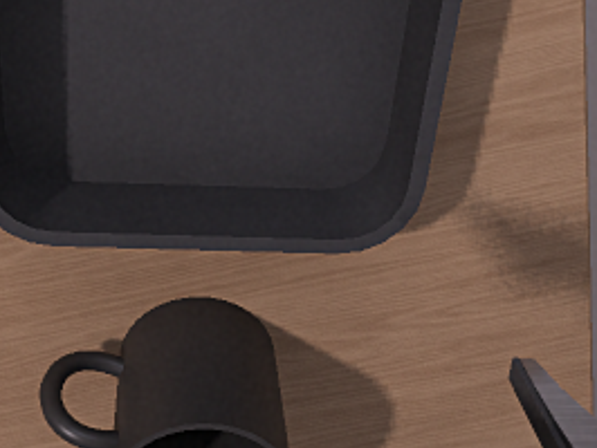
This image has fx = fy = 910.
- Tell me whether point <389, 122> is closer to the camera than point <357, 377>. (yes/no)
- Yes.
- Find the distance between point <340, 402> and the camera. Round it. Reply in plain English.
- The depth is 50 cm.
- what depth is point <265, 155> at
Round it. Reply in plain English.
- It's about 41 cm away.
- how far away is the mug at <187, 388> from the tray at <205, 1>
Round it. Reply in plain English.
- I get 16 cm.
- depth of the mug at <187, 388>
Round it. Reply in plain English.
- It's roughly 39 cm from the lens.
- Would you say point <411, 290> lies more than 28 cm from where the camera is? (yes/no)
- Yes.
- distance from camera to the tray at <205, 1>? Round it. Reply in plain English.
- Roughly 37 cm from the viewpoint.
